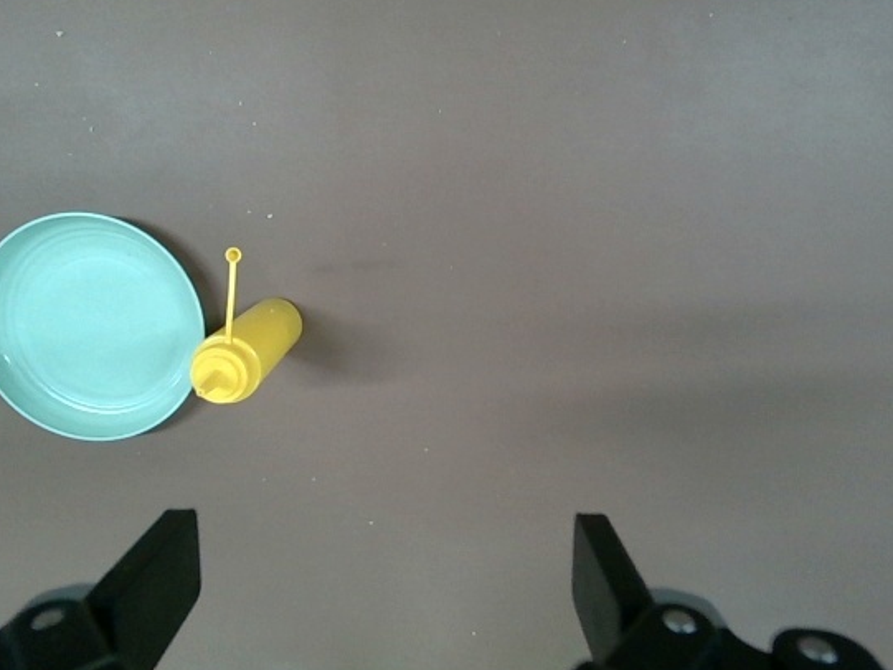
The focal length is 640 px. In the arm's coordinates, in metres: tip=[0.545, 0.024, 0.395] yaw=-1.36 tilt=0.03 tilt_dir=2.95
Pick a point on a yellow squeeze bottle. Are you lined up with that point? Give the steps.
Yellow squeeze bottle: pixel (238, 353)
Spot straight below the gripper: (423, 298)
Offset right in the picture ≈ -0.118 m
Offset up in the picture ≈ -0.014 m
Picture right, in the arm's axes = (cos(yaw), sin(yaw)) = (cos(-1.36), sin(-1.36)) = (0.209, -0.978)
Picture up, in the arm's axes = (-sin(yaw), cos(yaw)) = (0.978, 0.209)
Move = offset right × picture right + offset up × picture up = -0.118 × (0.209, -0.978) + (-0.014) × (0.978, 0.209) = (-0.038, 0.112) m
New position = tip + move = (0.545, 0.024) + (-0.038, 0.112) = (0.507, 0.136) m
Distance to move = √((-0.038)² + 0.112²) = 0.118 m
Lined up (within 0.02 m)? 0.118 ≥ 0.02, so no
